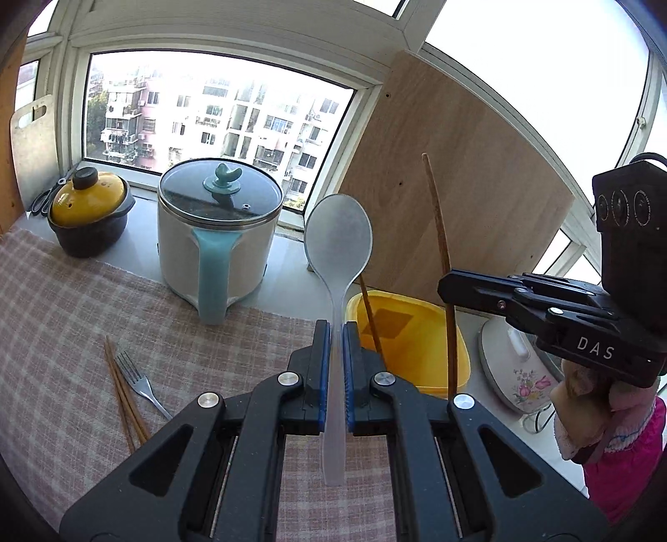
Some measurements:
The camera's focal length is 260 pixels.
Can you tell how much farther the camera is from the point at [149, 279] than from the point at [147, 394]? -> ~10.6 cm
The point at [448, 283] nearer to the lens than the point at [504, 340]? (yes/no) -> yes
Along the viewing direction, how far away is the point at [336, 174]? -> ~44.7 cm
